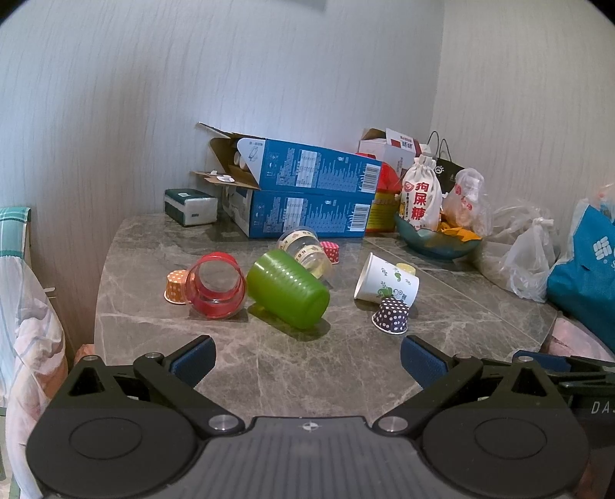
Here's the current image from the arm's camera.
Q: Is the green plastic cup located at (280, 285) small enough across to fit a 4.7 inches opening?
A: yep
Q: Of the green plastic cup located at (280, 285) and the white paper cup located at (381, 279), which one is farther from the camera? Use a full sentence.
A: Measured from the camera, the farther of the white paper cup located at (381, 279) and the green plastic cup located at (280, 285) is the white paper cup.
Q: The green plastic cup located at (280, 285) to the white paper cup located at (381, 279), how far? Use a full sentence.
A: Measured point to point, the green plastic cup located at (280, 285) and the white paper cup located at (381, 279) are 6 inches apart.
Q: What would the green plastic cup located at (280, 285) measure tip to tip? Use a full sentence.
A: The true length of the green plastic cup located at (280, 285), not its pixel size, is 4 inches.
